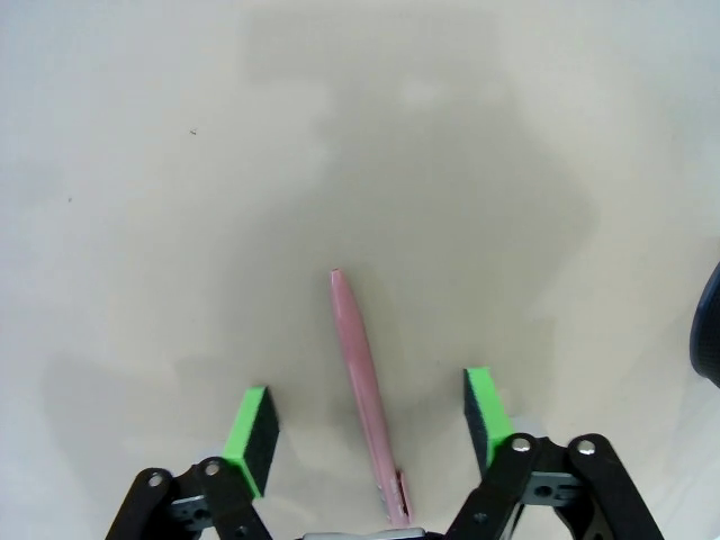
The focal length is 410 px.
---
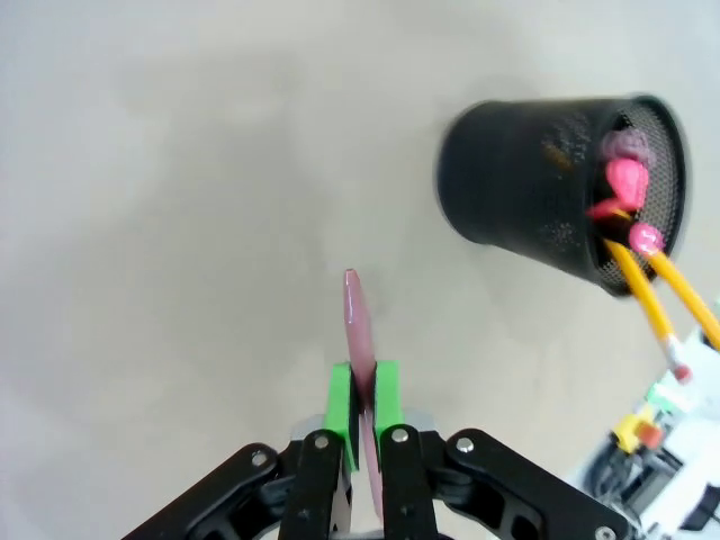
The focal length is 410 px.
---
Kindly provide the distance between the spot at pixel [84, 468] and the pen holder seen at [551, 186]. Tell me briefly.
Straight line: 0.274 m.
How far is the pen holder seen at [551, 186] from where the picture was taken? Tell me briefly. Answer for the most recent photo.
Around 0.135 m.
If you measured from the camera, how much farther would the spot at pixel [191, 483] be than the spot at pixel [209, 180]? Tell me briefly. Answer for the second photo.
Roughly 0.039 m farther from the camera.
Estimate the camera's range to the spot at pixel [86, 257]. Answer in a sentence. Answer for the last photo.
The depth is 0.156 m.
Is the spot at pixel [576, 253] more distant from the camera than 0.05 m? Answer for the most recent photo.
Yep
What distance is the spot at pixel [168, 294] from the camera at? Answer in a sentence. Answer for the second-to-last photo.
The camera is 0.138 m from the spot at pixel [168, 294].
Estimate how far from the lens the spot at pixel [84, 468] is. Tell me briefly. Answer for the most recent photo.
0.180 m or so.
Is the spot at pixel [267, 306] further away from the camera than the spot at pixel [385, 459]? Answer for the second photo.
Yep
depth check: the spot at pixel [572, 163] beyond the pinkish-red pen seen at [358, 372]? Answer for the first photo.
Nope
